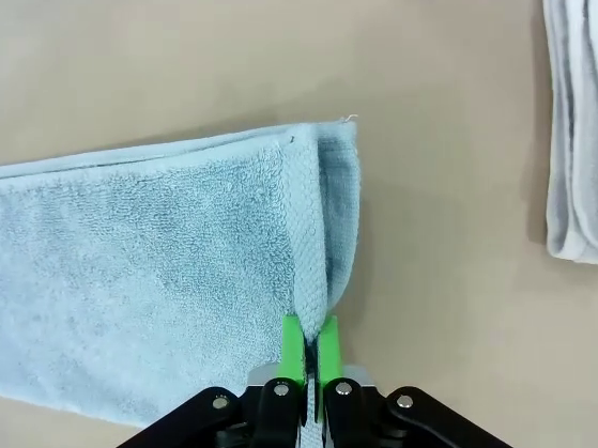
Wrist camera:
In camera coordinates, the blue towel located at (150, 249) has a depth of 18 cm.
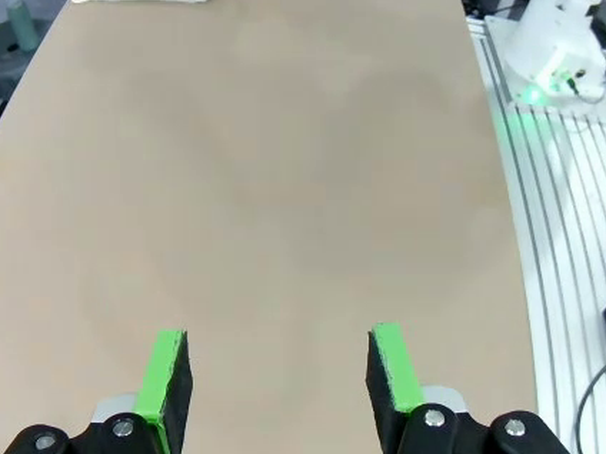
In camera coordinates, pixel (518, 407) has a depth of 42 cm.
